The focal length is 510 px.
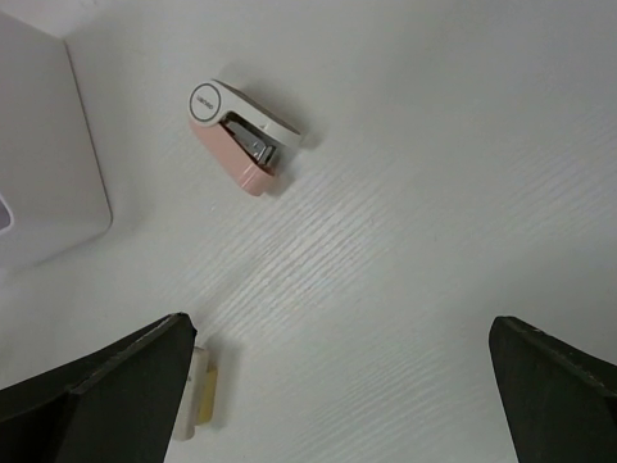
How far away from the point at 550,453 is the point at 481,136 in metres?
0.175

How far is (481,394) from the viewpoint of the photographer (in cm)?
24.1

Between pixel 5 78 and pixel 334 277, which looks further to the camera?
pixel 5 78

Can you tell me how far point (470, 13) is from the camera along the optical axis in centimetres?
24.9

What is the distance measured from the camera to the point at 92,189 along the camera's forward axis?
0.336 metres

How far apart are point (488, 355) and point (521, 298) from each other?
0.033 meters

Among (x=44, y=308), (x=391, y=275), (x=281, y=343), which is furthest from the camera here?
(x=44, y=308)

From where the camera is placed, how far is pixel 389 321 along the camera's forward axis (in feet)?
0.859

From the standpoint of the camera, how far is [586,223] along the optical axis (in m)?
0.224

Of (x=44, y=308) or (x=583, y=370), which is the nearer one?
(x=583, y=370)

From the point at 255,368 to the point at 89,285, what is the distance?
0.138 meters

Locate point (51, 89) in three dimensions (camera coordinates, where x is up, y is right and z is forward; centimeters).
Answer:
(9.1, -16.4, 33.7)

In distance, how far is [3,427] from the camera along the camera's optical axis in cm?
7.1

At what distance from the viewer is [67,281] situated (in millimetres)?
359

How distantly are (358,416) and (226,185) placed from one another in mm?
153

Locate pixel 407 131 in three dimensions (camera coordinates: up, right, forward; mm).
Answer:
(51, 51, 261)

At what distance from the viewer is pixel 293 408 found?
0.932 feet

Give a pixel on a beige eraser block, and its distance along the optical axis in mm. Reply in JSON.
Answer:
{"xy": [200, 391], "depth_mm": 292}
